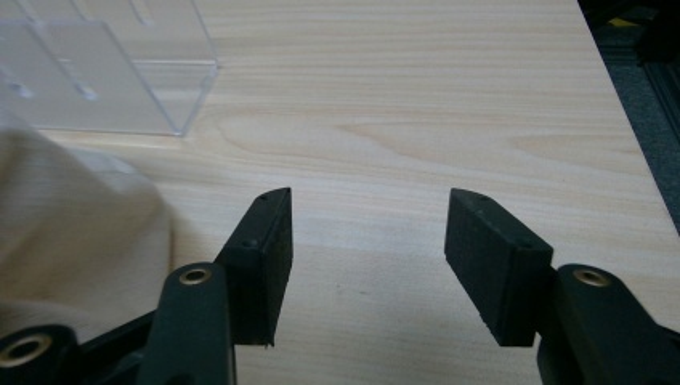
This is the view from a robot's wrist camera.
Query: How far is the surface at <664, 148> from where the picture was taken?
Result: 0.837 m
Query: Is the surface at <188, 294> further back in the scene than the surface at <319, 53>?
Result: no
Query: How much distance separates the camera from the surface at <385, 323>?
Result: 0.130 m
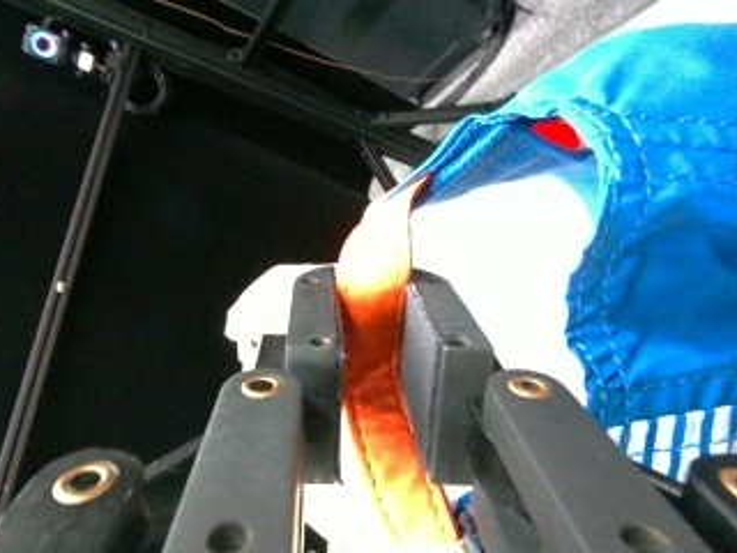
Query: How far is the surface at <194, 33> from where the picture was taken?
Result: 1.386 m
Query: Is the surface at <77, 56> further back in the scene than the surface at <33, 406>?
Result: yes
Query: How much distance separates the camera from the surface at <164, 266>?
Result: 1.286 m
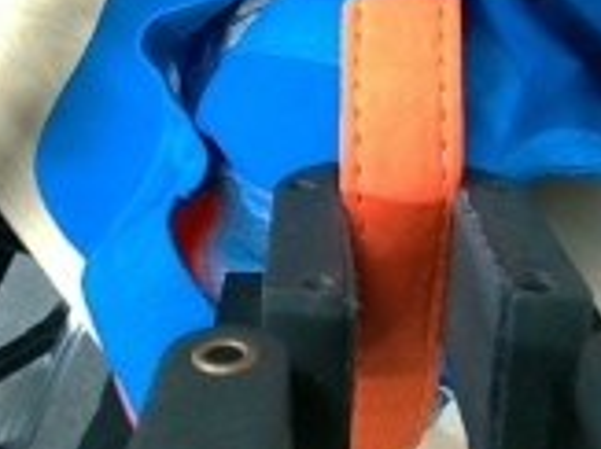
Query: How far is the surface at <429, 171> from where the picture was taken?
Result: 0.102 m
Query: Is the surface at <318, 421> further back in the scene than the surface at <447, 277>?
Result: no
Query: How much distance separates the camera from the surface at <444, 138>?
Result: 0.102 m
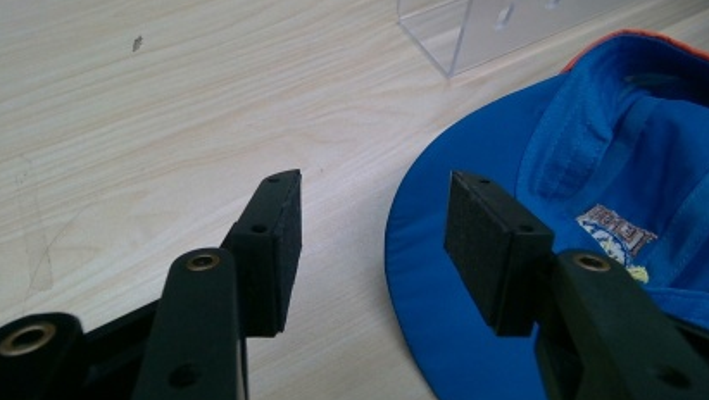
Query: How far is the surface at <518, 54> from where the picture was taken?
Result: 0.247 m
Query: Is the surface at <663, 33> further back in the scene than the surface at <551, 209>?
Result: yes
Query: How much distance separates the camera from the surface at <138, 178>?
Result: 0.201 m
